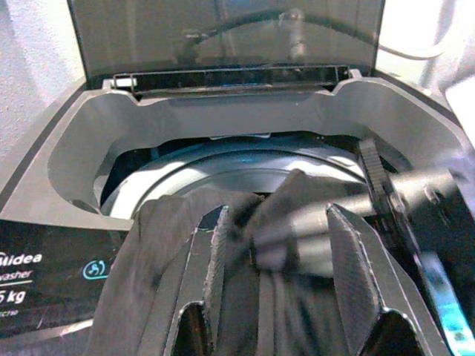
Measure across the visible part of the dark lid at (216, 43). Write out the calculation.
Physical span: about 40.9 cm
Edges: (79, 43), (377, 43)
Span in pixels = 377 - 79 = 298 px
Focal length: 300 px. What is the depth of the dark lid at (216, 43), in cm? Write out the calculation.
Distance from the camera = focal length * physical span / span in pixels = 300 * 40.9 / 298 = 41.2 cm
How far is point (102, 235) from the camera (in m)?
0.19
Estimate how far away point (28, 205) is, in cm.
20.9
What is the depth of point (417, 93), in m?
0.37
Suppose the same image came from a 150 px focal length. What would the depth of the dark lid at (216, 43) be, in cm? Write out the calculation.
Distance from the camera = focal length * physical span / span in pixels = 150 * 40.9 / 298 = 20.6 cm
